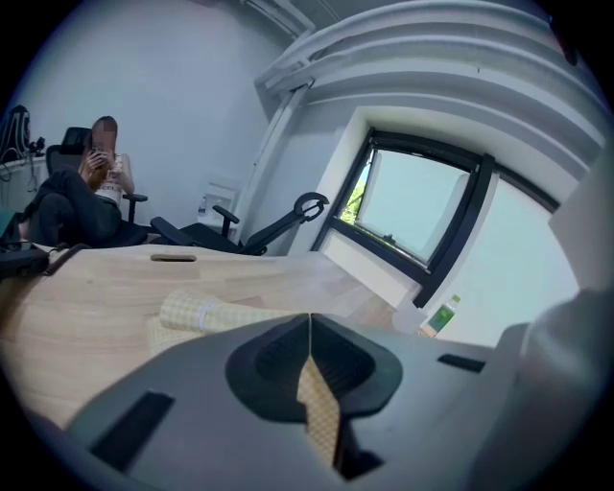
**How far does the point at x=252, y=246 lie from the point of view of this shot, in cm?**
~60.1 cm

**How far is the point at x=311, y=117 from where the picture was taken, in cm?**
~112.4 cm

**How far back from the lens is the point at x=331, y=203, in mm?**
~1152 mm

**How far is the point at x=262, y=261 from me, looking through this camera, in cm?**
~47.2 cm

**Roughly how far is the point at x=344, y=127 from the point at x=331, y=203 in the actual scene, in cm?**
~59.4 cm

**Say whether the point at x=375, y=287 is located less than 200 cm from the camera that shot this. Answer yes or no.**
Yes

